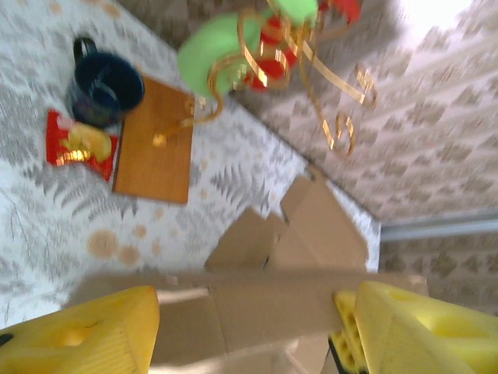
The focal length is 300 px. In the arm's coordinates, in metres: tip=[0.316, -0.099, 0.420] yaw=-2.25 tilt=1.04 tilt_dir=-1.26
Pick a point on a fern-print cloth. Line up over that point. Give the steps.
Fern-print cloth: pixel (68, 229)
Going straight down, the gripper lands at: (35, 300)
Error right in the picture ≈ 0.018 m
Error up in the picture ≈ 0.091 m
Picture right, in the arm's axes = (cos(yaw), sin(yaw)) = (cos(-2.25), sin(-2.25)) = (-0.628, -0.778)
Picture up, in the arm's axes = (-sin(yaw), cos(yaw)) = (0.778, -0.628)
Move = error right · picture right + error up · picture up = 0.018 · (-0.628, -0.778) + 0.091 · (0.778, -0.628) = (0.059, -0.071) m
Target = tip + move = (0.316, -0.099) + (0.059, -0.071) = (0.375, -0.170) m
Distance to move = √(0.059² + (-0.071)²) = 0.092 m
Already lined up (within 0.02 m)? 0.092 ≥ 0.02, so no
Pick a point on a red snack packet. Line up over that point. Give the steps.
Red snack packet: pixel (73, 142)
Going straight down, the gripper lands at: (35, 300)
Error right in the picture ≈ -0.002 m
Error up in the picture ≈ 0.204 m
Picture right, in the arm's axes = (cos(yaw), sin(yaw)) = (cos(-2.25), sin(-2.25)) = (-0.628, -0.778)
Picture up, in the arm's axes = (-sin(yaw), cos(yaw)) = (0.778, -0.628)
Move = error right · picture right + error up · picture up = -0.002 · (-0.628, -0.778) + 0.204 · (0.778, -0.628) = (0.160, -0.127) m
Target = tip + move = (0.316, -0.099) + (0.160, -0.127) = (0.476, -0.226) m
Distance to move = √(0.160² + (-0.127)²) = 0.204 m
Already lined up (within 0.02 m)? 0.204 ≥ 0.02, so no
